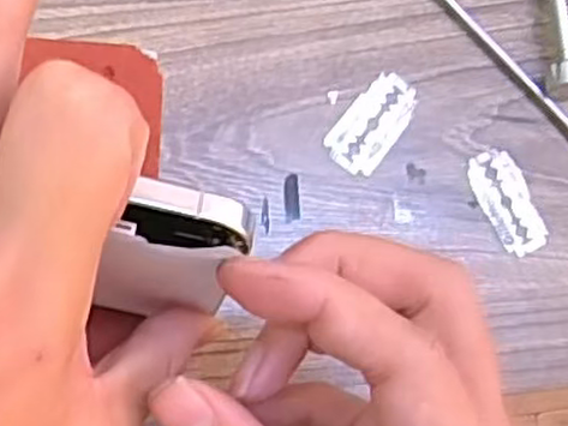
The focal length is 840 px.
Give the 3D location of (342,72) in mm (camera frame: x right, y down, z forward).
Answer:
(22, -54, 341)

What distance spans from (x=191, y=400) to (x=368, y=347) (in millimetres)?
47

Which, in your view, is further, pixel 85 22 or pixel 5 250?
pixel 85 22

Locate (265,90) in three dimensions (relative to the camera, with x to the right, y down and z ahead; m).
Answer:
(-0.008, -0.047, 0.333)

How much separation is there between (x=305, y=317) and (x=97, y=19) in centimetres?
17.1

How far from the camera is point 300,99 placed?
33.5 cm

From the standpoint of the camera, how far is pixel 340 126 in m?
0.34

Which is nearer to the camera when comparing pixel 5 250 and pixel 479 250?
pixel 5 250

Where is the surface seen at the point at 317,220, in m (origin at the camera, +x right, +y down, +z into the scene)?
(0.012, 0.003, 0.326)

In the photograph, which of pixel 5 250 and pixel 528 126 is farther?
pixel 528 126

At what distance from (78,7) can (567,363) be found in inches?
9.19

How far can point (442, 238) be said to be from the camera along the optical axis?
13.23 inches

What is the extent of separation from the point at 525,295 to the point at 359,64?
111mm

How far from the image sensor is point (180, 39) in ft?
1.08

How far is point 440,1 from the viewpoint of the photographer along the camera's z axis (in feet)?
1.16

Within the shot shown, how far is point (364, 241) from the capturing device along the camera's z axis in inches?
8.80

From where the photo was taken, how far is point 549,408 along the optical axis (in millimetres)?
1121

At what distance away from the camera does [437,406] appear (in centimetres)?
20.1

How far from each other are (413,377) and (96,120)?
98 millimetres

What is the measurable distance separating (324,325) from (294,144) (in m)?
0.14

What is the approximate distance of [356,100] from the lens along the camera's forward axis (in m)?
0.34
